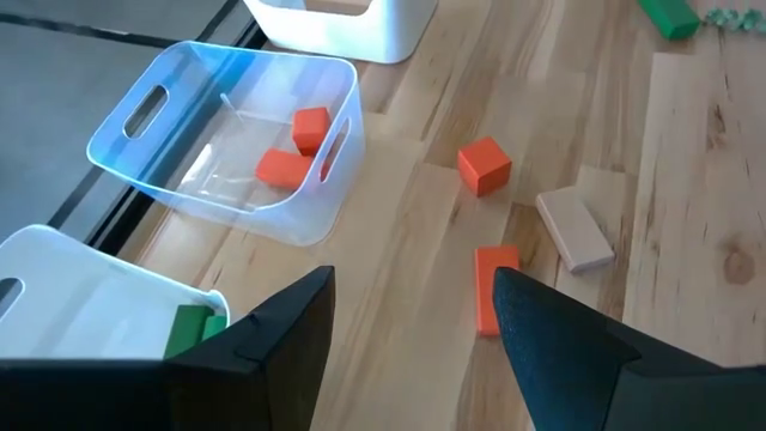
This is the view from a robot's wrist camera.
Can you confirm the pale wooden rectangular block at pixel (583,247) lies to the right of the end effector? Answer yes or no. Yes.
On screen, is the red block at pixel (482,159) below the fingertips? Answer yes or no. No.
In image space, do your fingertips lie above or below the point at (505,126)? Below.
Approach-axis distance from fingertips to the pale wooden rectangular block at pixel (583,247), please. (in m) 0.149
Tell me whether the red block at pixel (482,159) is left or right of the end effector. right
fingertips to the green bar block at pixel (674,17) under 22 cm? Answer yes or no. No.
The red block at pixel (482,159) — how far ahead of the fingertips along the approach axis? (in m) 0.197
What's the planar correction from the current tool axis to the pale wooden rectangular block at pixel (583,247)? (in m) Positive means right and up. 0.126, -0.054
